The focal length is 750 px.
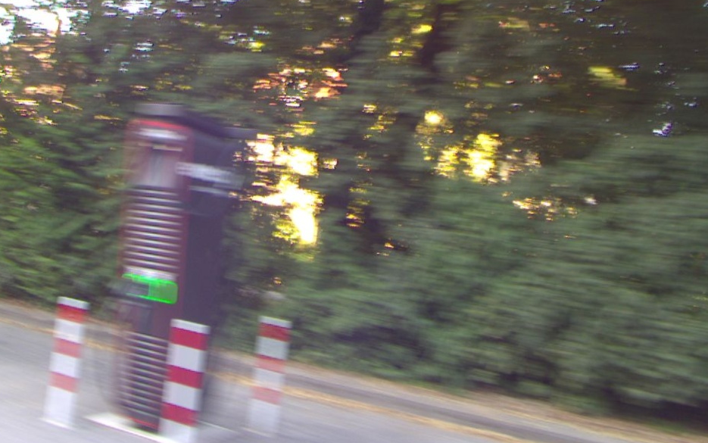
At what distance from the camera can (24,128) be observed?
34.7 ft

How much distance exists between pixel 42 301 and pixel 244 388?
184 inches

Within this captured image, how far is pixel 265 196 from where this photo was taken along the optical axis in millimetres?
10131

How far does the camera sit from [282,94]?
9.87m

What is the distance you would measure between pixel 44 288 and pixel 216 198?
6.30 metres

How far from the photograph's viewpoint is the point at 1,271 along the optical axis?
11052mm

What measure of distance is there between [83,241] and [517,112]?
609cm

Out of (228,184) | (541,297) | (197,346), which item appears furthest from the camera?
(541,297)

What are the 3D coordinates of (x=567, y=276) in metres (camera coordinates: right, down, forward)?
(2.09, 0.54, 7.95)

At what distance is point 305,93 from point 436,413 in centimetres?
419

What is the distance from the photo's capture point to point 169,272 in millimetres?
5262

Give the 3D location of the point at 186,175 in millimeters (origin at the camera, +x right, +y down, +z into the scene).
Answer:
(-1205, -321, 5286)

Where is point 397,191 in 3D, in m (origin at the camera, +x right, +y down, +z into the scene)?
(0.52, -0.35, 9.70)

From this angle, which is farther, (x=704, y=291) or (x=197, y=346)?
(x=704, y=291)

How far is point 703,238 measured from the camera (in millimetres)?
7519

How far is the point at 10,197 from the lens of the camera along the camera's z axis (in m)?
10.7

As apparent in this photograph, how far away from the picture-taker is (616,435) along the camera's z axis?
7.52 metres

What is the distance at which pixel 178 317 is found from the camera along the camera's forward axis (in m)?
5.17

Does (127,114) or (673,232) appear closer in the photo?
(673,232)

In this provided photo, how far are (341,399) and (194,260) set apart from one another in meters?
2.97

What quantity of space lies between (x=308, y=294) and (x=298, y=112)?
7.58ft

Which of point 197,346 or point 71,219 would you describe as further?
point 71,219

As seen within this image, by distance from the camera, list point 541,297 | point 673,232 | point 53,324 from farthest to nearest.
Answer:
point 53,324, point 541,297, point 673,232
